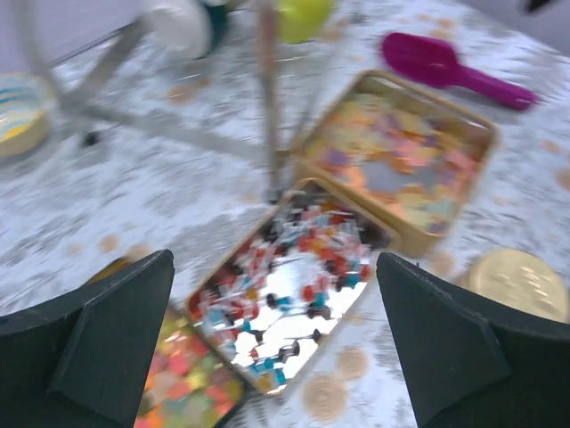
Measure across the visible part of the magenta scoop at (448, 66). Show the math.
Real span ≈ 22.8 cm
Endpoints: (381, 44), (535, 95)
Span in the image = sqrt((535 - 381)^2 + (95 - 44)^2) = 162 px
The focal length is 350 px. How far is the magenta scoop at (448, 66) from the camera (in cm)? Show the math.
Distance from the camera = focal length * real span / span in the image = 350 * 22.8 / 162 = 49.3 cm
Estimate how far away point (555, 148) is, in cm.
47.9
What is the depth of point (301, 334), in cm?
34.1
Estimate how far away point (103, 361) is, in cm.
9.2
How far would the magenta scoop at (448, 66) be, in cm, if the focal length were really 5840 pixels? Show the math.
Distance from the camera = focal length * real span / span in the image = 5840 * 22.8 / 162 = 821.9 cm
